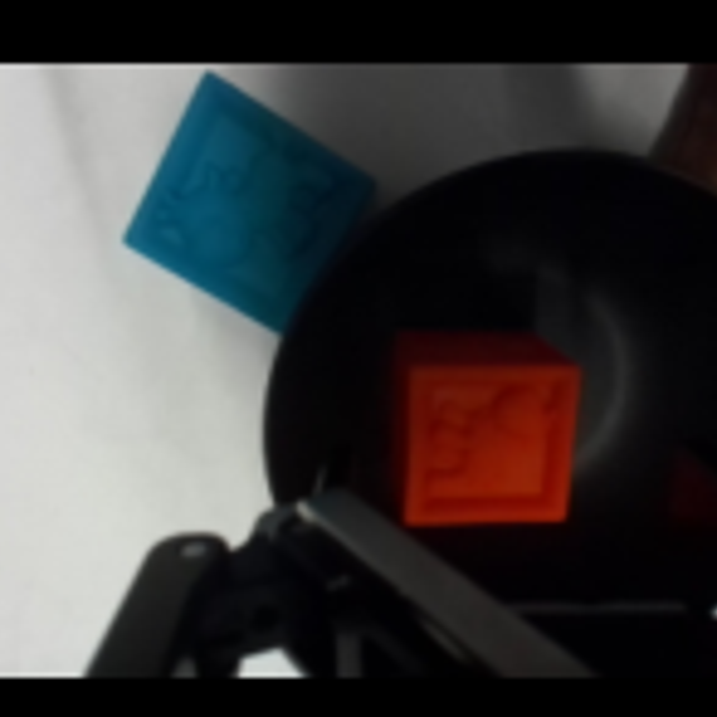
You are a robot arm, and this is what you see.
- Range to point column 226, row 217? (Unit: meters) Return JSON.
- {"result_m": 0.176}
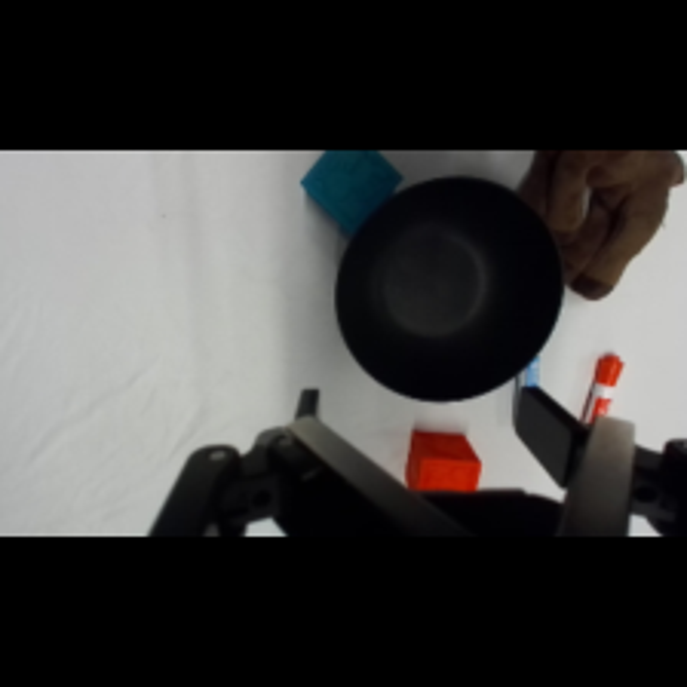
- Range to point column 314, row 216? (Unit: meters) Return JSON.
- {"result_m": 0.332}
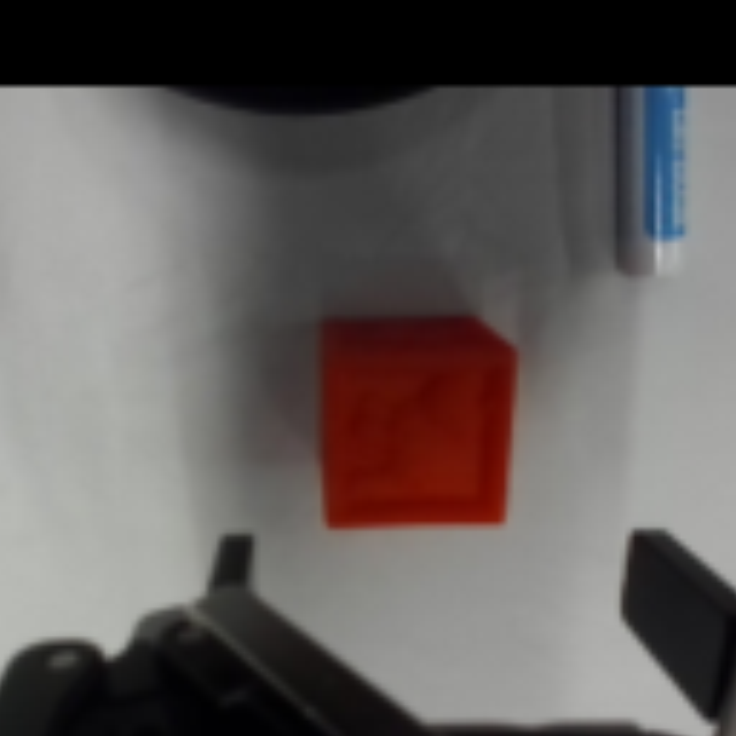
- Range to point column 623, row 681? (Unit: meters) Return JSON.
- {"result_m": 0.286}
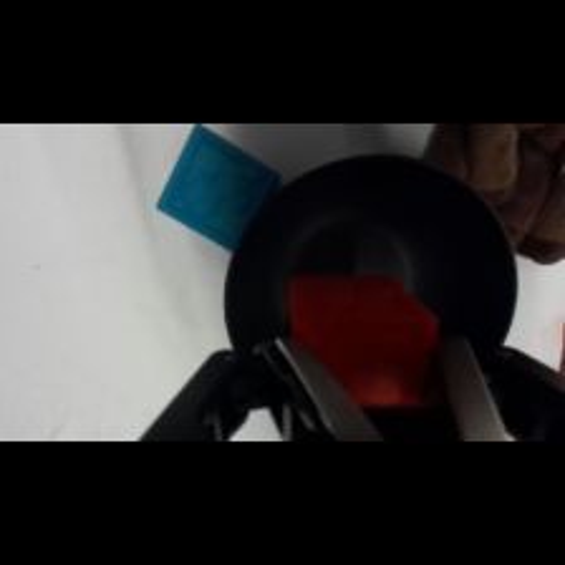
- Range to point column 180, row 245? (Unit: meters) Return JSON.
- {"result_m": 0.240}
